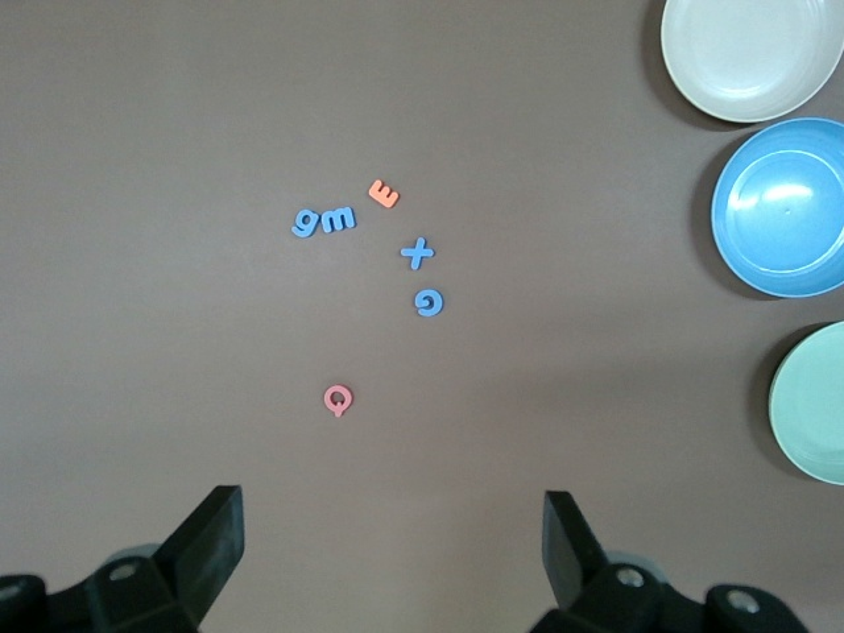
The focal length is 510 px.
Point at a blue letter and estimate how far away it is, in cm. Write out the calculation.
Pixel: (340, 218)
Edges: (322, 223), (354, 216)
Size in pixels = sqrt((354 - 322)^2 + (223 - 216)^2) = 33 px
Real size ≈ 3.9 cm
Distance from the camera = focal length * real size / size in pixels = 510 * 3.9 / 33 = 60.3 cm
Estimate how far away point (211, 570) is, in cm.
12.8
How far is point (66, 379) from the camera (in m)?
0.628
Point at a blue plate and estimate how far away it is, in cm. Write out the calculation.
Pixel: (778, 201)
Edges: (778, 124), (778, 296)
Size in pixels = 296 - 124 = 172 px
Real size ≈ 19.1 cm
Distance from the camera = focal length * real size / size in pixels = 510 * 19.1 / 172 = 56.6 cm
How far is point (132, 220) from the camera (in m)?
0.607
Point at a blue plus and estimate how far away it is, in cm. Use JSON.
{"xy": [417, 251], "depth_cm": 59.9}
